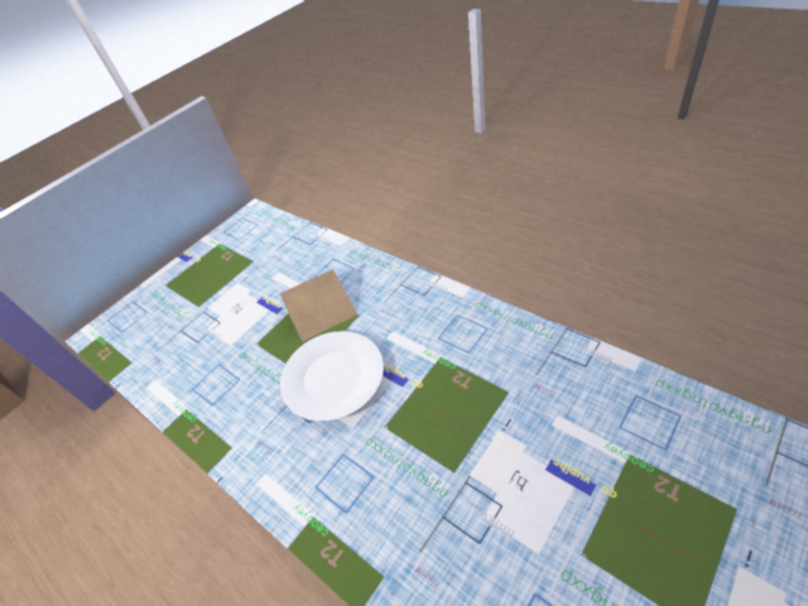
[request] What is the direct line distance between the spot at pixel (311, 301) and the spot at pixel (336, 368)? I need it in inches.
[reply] 7
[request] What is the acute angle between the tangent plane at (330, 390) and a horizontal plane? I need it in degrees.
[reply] 0
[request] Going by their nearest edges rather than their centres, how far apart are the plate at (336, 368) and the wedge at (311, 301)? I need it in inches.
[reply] 1
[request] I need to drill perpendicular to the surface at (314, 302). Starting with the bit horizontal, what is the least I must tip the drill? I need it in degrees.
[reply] 70
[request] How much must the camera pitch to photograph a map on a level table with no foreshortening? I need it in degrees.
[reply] 43
